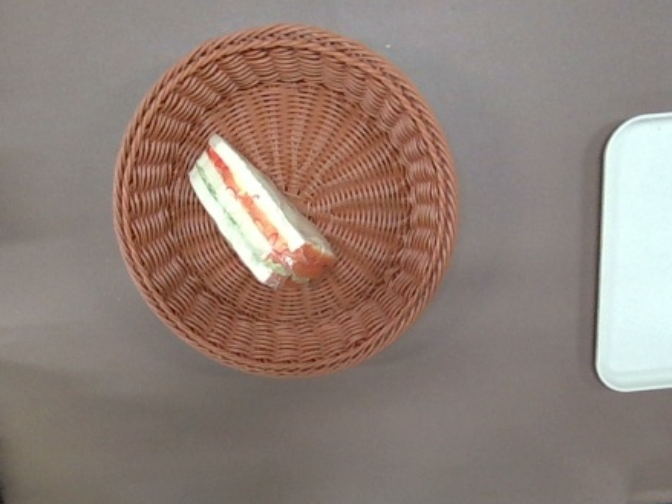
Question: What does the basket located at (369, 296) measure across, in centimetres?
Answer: About 28.9cm, judging by the image.

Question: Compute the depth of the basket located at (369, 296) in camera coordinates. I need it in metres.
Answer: 0.564m from the camera.

